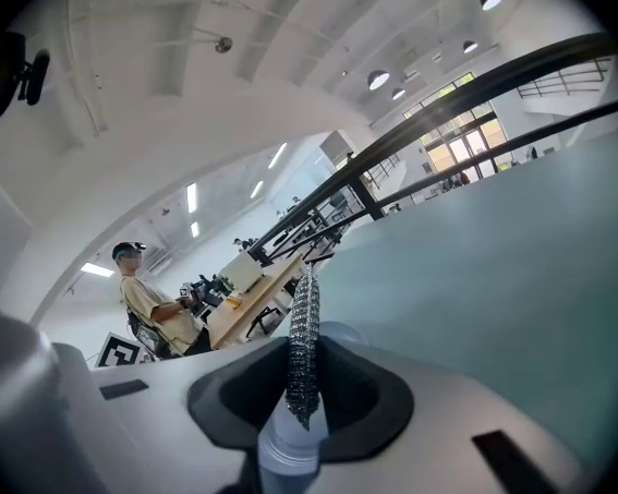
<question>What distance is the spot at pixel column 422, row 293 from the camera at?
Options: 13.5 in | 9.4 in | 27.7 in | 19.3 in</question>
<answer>9.4 in</answer>
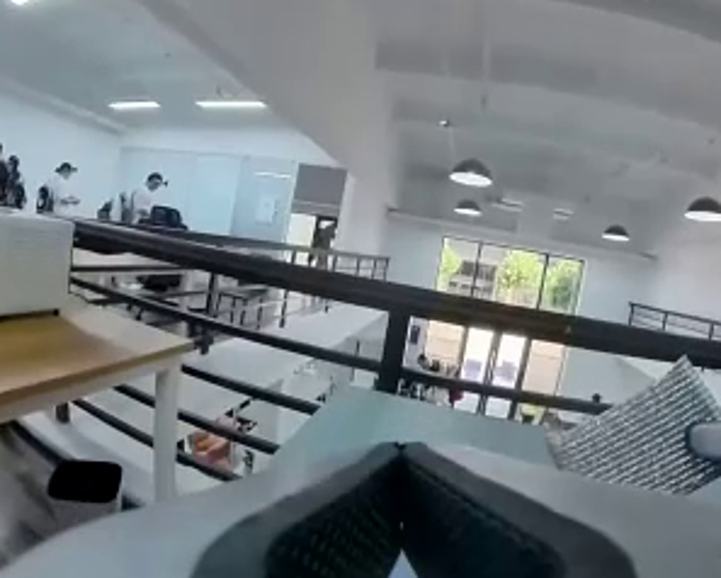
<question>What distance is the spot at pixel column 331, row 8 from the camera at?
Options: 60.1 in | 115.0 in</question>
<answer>115.0 in</answer>
